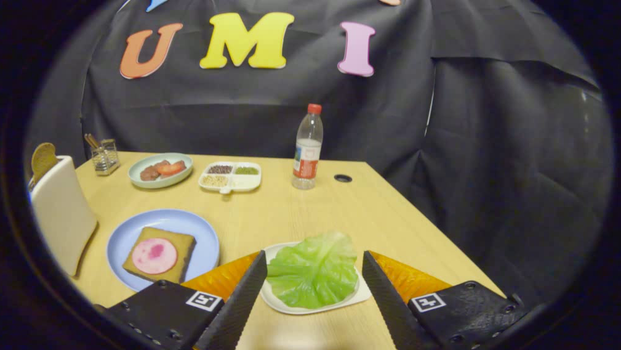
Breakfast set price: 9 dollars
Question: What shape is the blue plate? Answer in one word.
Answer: Round

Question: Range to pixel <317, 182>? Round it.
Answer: 0.56 m

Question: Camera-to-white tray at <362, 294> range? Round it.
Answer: 0.21 m

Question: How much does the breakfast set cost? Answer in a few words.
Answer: 9 dollars

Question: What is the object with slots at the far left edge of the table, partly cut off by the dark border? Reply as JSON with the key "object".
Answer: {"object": "toaster"}

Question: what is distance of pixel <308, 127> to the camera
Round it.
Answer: 0.45 m

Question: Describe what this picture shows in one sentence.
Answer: A gripper reaches toward a green lettuce leaf on a white plate, on a wooden table set with other food and a bottle, in front of a black cloth backdrop with colourful letters.

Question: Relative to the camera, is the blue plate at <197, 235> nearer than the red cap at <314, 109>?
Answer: yep

